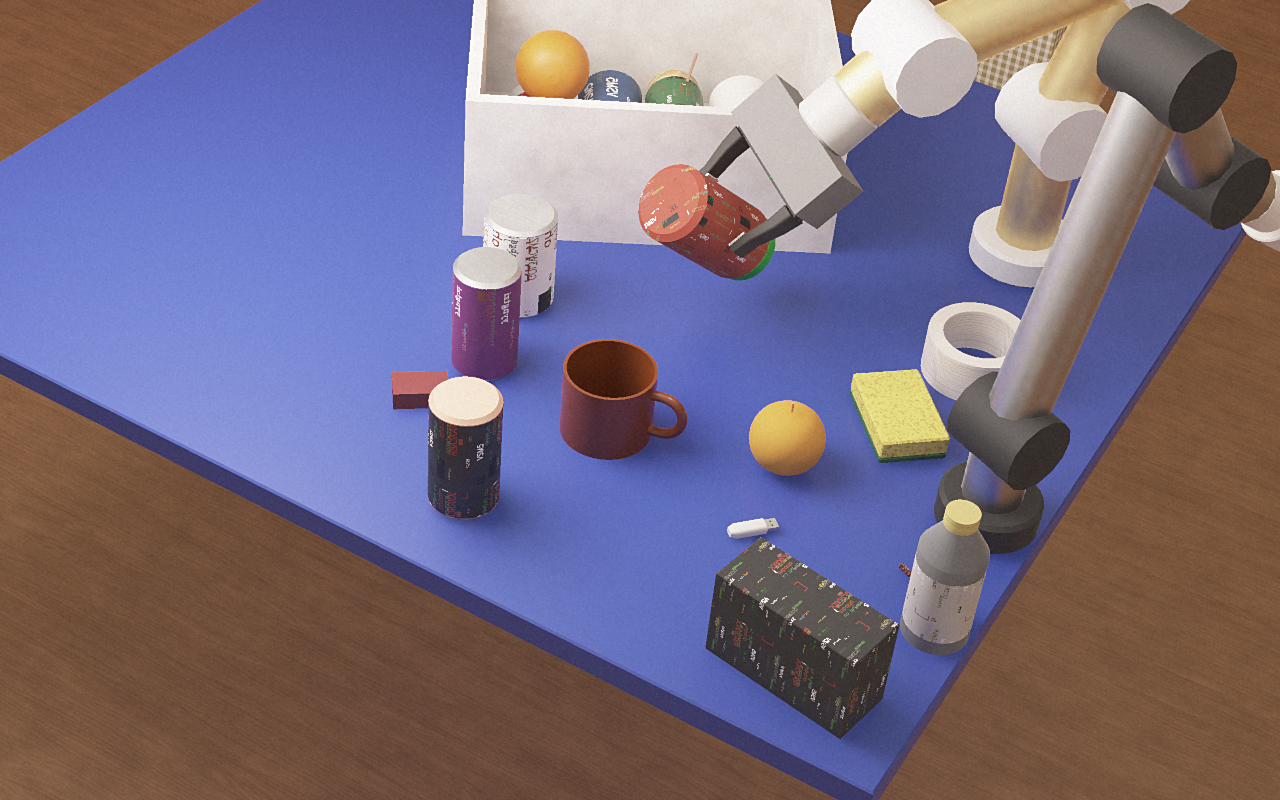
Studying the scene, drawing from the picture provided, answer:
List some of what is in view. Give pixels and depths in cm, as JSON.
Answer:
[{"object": "sponge", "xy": [899, 416], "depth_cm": 196.1}, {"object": "bottle", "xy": [946, 582], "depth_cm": 170.6}]

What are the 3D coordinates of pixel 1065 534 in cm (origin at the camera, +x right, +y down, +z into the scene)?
(63.2, 20.0, 299.8)

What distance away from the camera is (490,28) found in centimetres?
233.7

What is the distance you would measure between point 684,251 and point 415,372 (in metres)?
0.288

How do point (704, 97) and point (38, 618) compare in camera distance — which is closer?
point (704, 97)

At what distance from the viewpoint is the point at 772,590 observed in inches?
65.99

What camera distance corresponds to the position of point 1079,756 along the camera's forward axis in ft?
8.774

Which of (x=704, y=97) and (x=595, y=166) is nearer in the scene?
(x=595, y=166)

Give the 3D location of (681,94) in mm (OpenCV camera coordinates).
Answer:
(47, -347, 2294)

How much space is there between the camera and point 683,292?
2.130m

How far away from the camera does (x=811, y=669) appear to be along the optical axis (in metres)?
1.662

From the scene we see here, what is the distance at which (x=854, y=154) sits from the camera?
7.727 ft

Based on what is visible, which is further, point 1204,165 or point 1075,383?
point 1075,383

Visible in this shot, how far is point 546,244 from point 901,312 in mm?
391

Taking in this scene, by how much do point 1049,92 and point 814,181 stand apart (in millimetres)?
304

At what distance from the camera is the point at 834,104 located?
76.07 inches

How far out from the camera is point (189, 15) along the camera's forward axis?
3.925 m

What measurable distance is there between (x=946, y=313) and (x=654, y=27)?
535 mm
